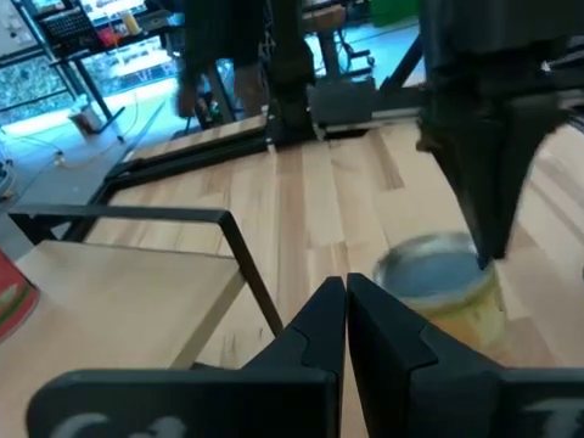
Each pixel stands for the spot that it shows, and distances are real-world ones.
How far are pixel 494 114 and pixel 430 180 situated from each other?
32.2 centimetres

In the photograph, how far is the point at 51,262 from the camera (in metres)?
0.287

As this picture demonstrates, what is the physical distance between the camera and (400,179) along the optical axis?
20.25 inches

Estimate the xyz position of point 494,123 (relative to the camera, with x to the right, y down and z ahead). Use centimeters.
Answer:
(9.4, -4.4, 17.9)

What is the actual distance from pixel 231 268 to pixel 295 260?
8.90 inches

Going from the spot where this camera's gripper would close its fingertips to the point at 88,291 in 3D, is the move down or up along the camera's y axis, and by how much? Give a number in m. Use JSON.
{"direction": "down", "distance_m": 0.024}

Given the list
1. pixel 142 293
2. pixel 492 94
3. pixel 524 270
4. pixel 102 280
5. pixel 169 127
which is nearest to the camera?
pixel 492 94

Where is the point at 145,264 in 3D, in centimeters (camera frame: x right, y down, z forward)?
(-9.2, 2.9, 25.1)

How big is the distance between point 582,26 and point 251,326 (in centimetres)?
33.5

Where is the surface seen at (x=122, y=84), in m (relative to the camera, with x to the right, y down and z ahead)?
(-1.757, -1.392, 4.137)

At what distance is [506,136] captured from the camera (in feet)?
0.597

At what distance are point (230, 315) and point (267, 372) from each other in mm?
384

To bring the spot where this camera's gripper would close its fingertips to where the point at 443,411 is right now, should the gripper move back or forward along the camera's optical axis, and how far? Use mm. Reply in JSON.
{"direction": "back", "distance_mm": 63}

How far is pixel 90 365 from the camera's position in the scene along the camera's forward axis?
0.192 meters

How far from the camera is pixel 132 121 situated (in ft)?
13.626

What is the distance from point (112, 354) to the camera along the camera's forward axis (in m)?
0.194

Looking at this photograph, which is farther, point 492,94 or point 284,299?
point 284,299

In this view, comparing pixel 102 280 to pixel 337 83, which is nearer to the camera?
pixel 337 83

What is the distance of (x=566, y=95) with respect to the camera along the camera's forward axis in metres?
0.184

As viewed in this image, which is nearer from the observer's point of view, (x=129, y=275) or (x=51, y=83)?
(x=129, y=275)

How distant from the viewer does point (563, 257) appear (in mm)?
342

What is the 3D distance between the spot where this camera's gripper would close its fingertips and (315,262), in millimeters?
325

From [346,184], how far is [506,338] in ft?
0.978

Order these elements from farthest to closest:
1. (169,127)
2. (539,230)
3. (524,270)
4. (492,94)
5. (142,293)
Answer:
1. (169,127)
2. (539,230)
3. (524,270)
4. (142,293)
5. (492,94)

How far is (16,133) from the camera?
4530 mm

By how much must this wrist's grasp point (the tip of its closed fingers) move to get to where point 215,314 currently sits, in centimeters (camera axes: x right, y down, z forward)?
(-5.3, 2.9, 9.4)

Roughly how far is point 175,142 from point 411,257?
2.319ft
